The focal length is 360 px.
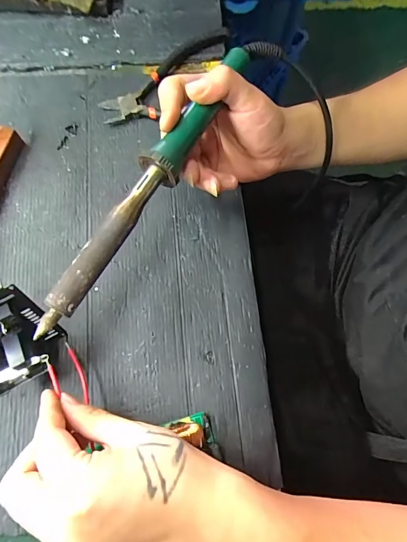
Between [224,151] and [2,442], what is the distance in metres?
0.299

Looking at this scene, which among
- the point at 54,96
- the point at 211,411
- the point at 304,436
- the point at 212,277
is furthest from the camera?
the point at 304,436

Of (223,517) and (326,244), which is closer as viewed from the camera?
(223,517)

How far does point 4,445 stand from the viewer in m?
0.273

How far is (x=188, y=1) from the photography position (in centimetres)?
40.4

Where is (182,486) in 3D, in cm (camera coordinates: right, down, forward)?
(-1.1, 11.8, 19.7)

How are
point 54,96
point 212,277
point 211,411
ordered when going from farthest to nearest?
point 54,96 > point 212,277 > point 211,411

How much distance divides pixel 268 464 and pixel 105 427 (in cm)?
13.1

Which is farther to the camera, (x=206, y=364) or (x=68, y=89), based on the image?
(x=68, y=89)

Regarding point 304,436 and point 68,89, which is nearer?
point 68,89

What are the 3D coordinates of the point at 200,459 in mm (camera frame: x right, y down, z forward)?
(-2, 113, 214)

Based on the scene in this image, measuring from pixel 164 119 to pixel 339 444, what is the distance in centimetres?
40.1

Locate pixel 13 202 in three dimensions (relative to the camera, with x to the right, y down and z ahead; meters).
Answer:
(-0.178, -0.065, 0.336)

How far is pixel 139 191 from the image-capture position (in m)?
0.254

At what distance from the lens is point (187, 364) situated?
0.299 m

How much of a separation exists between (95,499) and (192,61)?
0.405m

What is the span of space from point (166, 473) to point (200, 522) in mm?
31

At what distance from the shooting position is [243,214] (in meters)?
0.334

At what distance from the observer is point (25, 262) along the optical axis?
0.319 meters

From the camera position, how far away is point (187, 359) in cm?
30.0

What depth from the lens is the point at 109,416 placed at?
0.771 feet

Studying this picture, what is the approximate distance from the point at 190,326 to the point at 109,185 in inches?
6.27

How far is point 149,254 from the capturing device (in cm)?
32.6
